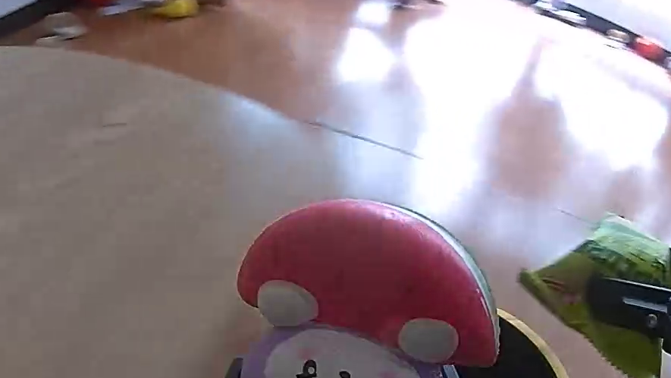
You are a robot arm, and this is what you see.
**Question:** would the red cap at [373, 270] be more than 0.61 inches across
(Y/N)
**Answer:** Y

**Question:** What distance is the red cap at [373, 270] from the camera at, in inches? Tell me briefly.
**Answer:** Seen from the camera, the red cap at [373, 270] lies at a depth of 3.5 inches.

